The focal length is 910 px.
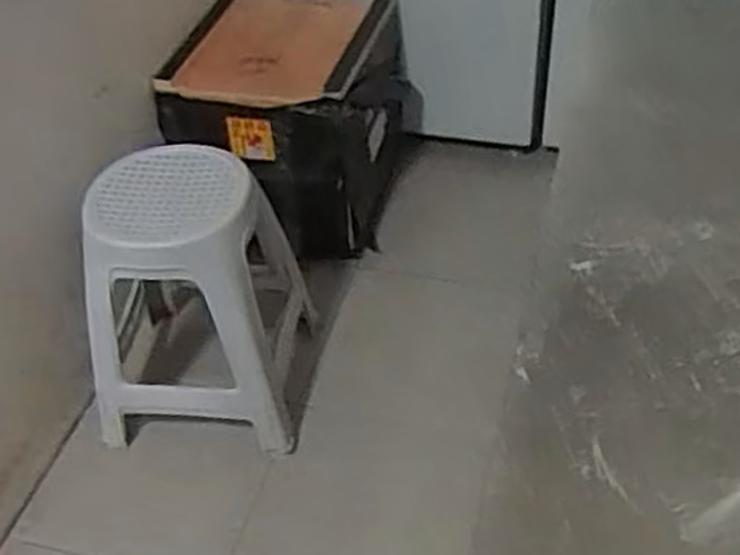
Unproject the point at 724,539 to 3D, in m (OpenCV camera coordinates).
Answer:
(0.234, 0.173, 0.604)

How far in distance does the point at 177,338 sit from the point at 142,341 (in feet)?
0.23

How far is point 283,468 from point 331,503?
0.10 meters

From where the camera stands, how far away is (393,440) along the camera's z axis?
159.1 cm

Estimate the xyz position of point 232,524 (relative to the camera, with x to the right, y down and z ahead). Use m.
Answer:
(-0.241, 0.434, 1.578)

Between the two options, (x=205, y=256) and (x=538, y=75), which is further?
(x=538, y=75)

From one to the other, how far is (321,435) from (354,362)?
0.14 metres

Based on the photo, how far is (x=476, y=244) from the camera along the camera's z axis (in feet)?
6.96

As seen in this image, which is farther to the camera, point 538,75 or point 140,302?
point 538,75

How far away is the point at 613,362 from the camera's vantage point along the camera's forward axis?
70.0cm

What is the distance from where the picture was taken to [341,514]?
157.1 centimetres

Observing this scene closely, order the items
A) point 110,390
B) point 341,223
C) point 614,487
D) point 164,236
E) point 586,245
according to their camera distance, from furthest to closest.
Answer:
point 341,223 > point 110,390 > point 164,236 > point 586,245 > point 614,487

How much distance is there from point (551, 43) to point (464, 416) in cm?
95.2

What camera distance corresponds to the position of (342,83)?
170.3cm

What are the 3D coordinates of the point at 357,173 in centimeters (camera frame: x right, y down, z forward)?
(-2.6, -21.0, 185.7)

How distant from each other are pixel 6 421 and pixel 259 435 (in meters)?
0.43

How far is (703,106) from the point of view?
110.7cm

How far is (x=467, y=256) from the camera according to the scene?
213.1cm

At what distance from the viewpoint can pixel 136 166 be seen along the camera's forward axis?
1486mm

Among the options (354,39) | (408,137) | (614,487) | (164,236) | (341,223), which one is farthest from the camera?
(408,137)

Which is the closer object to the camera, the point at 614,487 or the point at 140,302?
the point at 614,487

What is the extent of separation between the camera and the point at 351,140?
1.78m

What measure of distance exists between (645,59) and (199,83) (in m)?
0.93
